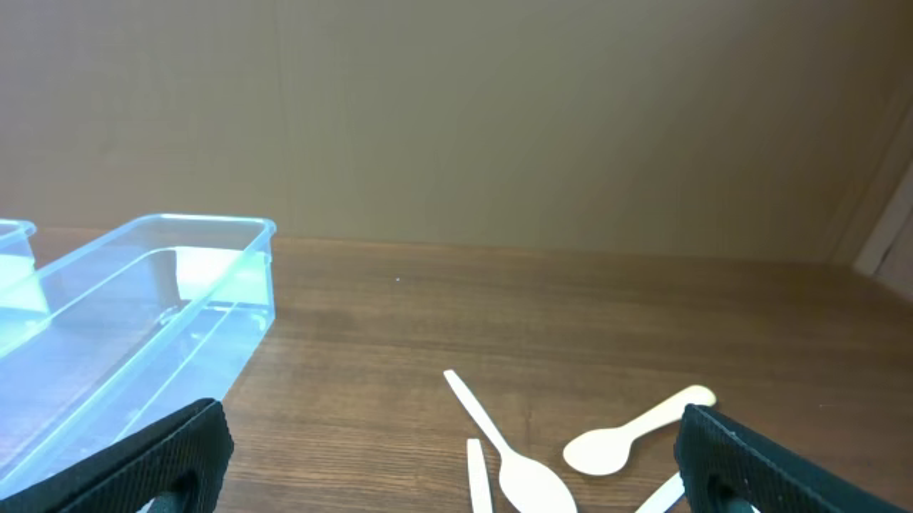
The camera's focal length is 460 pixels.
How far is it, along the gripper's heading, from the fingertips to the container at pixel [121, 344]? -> 26.6 centimetres
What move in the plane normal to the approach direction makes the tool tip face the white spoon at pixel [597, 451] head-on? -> right: 10.1 centimetres; down: 19.0 centimetres
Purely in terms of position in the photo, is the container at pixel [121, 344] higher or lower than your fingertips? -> higher
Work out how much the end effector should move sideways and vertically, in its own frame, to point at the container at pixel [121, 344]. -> left: 29.7 centimetres; down: 17.2 centimetres
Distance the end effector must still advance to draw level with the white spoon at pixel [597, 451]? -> 16.7 centimetres
